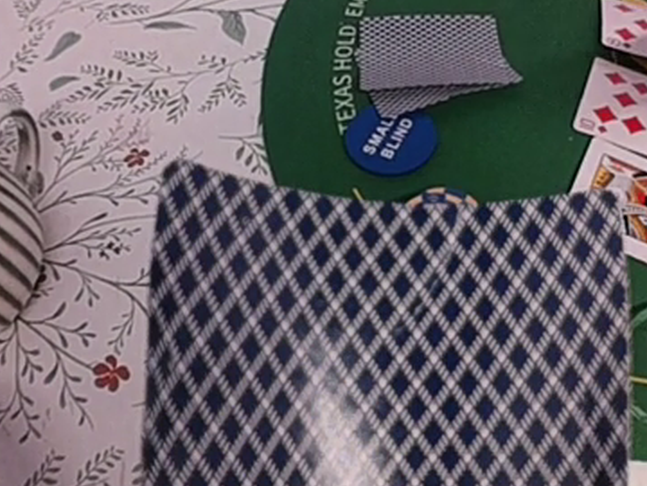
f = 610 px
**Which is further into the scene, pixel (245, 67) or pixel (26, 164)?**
pixel (245, 67)

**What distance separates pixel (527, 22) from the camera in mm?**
353 mm

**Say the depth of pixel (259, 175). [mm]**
324 mm

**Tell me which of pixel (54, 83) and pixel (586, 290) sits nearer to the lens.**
pixel (586, 290)

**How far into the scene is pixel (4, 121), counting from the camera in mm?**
373 mm

